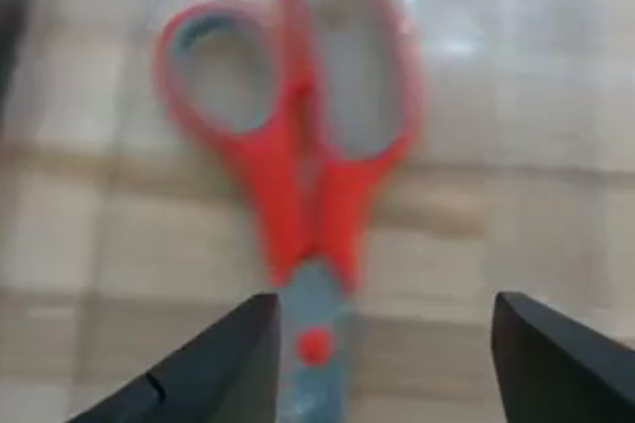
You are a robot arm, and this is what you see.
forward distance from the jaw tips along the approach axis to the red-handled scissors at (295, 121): 8.6 centimetres
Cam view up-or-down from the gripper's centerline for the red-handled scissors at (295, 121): up
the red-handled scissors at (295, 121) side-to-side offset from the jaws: left: 2.1 centimetres
